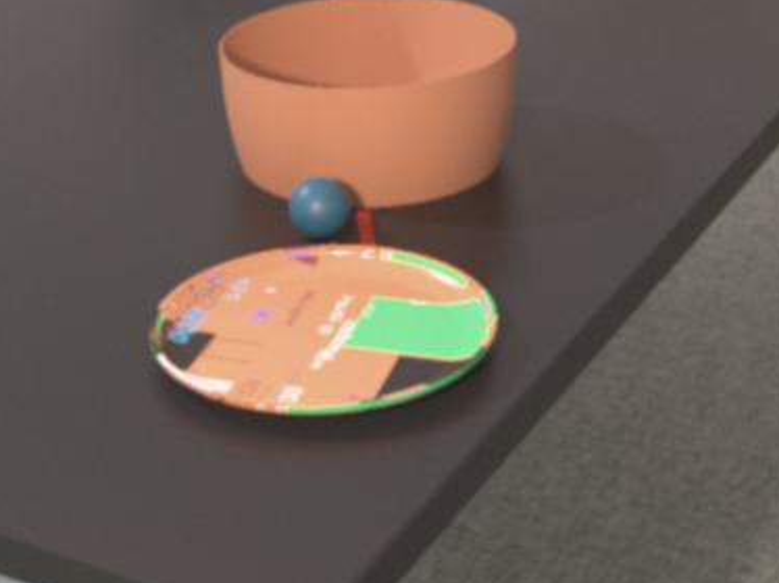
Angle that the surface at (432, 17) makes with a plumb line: 1°
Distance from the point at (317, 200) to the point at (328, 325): 0.124 m
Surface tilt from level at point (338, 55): 84°
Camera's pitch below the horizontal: 27°
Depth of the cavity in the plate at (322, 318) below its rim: 0.012 m
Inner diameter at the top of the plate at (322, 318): 0.193 m
